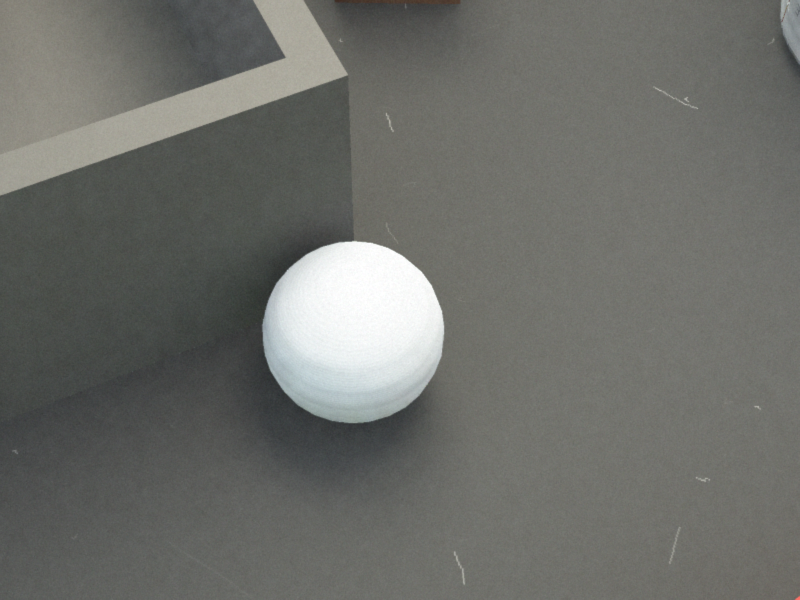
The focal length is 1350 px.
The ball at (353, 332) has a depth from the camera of 0.278 m.
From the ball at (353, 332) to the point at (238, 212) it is 0.036 m.
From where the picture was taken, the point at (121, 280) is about 0.286 m away.
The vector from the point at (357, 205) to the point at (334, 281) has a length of 0.063 m.
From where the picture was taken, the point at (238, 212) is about 0.285 m away.
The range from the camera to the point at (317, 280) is 0.283 m.
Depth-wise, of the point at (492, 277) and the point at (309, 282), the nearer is the point at (309, 282).
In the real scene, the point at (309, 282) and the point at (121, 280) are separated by 0.040 m, point to point.
